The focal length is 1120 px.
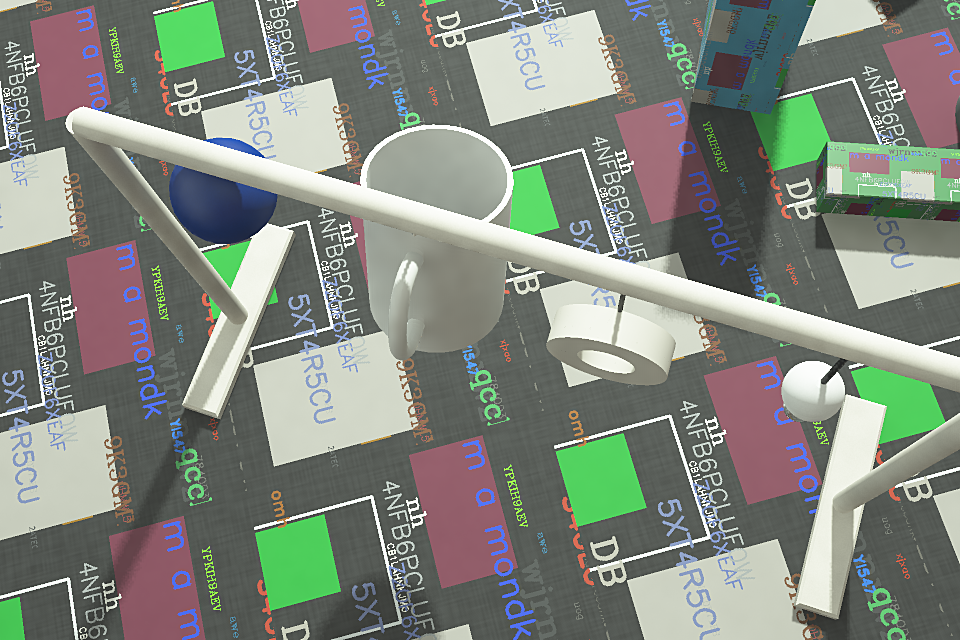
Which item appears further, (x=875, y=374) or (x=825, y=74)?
(x=825, y=74)

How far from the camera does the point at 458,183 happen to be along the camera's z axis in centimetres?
64.5

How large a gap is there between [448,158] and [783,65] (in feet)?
1.121

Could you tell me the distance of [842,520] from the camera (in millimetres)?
799

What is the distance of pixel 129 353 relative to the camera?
2.885 ft

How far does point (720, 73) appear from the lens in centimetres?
87.3

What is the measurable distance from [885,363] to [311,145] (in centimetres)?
55.7

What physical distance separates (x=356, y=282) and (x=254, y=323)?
0.282 ft

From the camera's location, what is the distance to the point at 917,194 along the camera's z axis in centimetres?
84.8

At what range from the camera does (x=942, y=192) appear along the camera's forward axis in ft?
2.782

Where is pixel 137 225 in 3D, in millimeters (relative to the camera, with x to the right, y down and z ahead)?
(-280, -77, 914)

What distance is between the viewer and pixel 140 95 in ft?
3.123

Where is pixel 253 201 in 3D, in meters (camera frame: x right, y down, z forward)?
(-0.117, -0.061, 0.579)

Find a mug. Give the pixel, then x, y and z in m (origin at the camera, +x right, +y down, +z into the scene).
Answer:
(436, 268), at (-0.023, -0.027, 0.588)

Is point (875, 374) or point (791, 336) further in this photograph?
point (875, 374)

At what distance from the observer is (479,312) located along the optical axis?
633 mm

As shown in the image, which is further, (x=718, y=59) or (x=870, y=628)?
(x=718, y=59)

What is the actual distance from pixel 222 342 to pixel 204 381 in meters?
0.033
